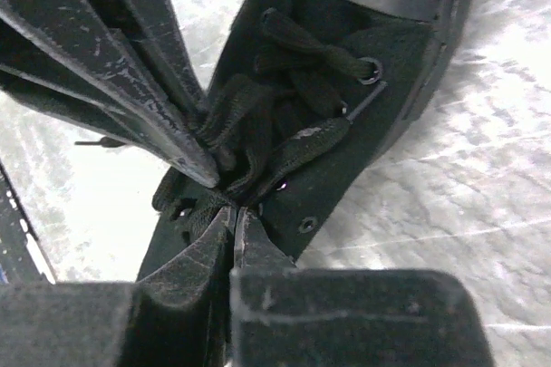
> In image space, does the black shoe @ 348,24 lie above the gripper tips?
yes
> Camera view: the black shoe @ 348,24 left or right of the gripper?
right
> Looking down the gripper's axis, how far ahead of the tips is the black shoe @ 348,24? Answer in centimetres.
4.2 centimetres
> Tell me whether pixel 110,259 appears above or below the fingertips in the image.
below
